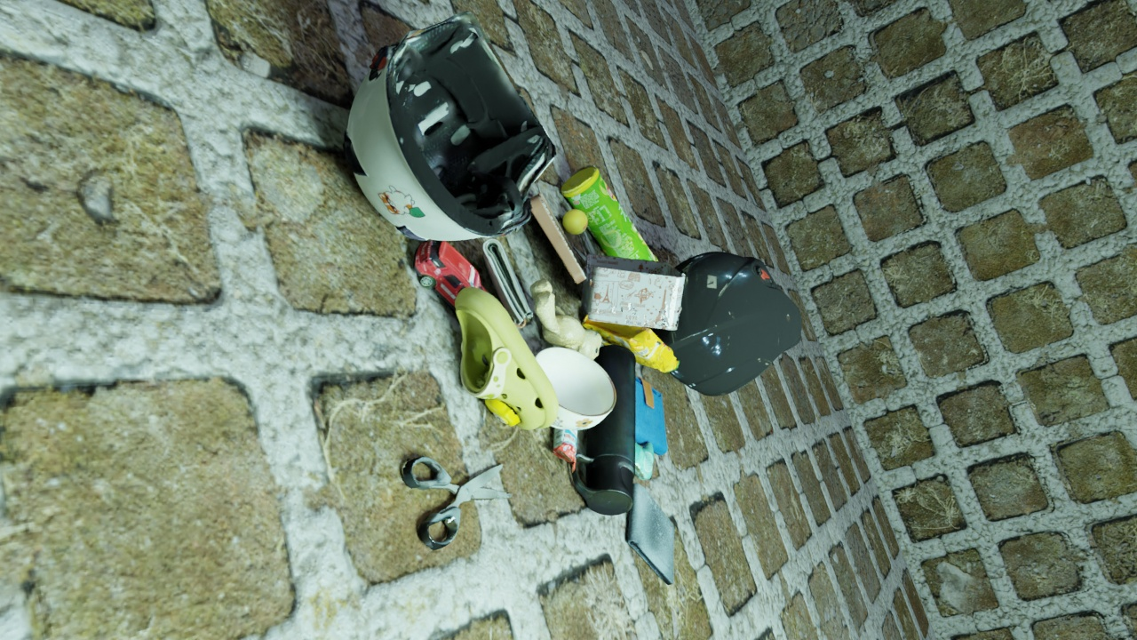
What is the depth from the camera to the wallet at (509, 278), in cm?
98.4
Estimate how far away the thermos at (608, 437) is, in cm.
109.8
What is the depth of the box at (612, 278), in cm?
117.0
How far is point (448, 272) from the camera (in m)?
0.906
